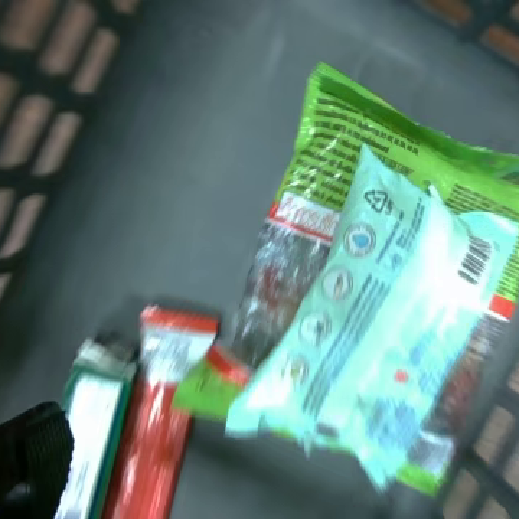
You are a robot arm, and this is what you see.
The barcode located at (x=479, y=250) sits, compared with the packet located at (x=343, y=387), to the right in the photo.
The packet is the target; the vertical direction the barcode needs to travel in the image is down.
